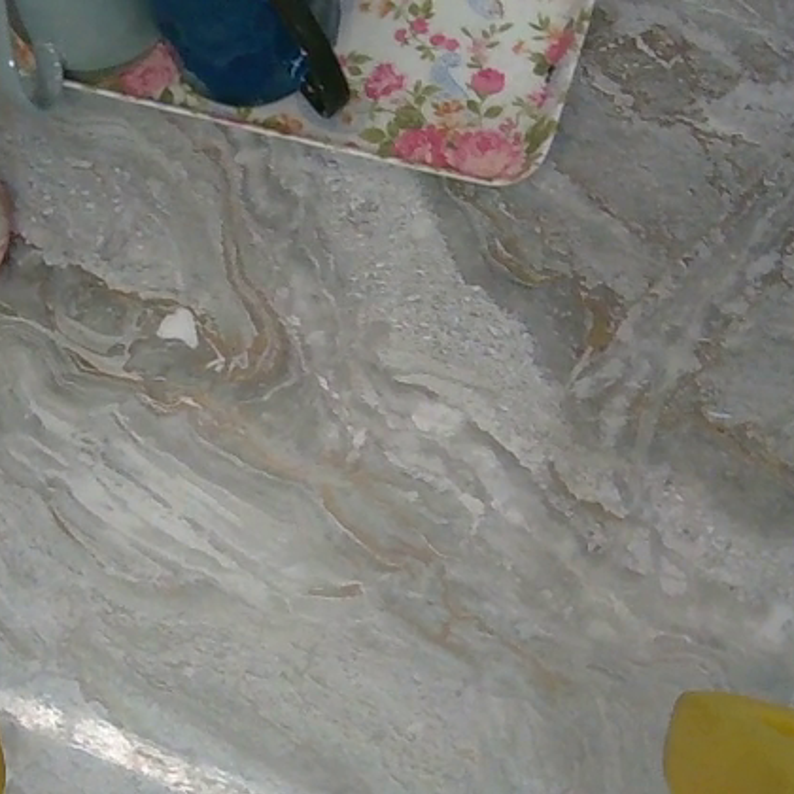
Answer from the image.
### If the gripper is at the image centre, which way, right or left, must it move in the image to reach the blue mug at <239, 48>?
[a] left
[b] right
[a]

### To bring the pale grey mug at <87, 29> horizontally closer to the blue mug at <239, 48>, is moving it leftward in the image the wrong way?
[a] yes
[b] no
[a]

